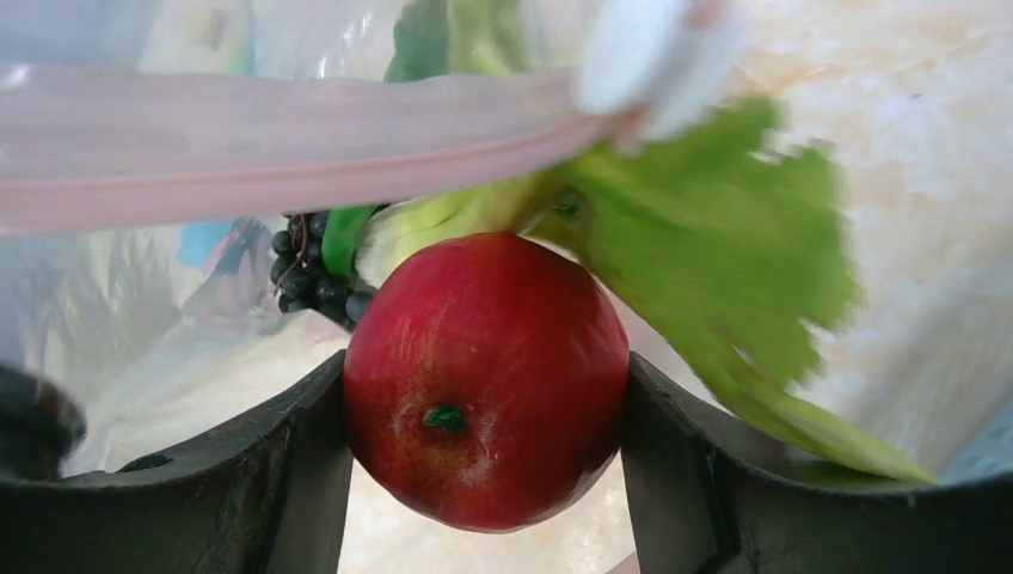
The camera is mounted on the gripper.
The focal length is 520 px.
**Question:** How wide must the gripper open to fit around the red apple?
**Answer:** 6.6 cm.

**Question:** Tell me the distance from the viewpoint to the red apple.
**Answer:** 10.6 cm.

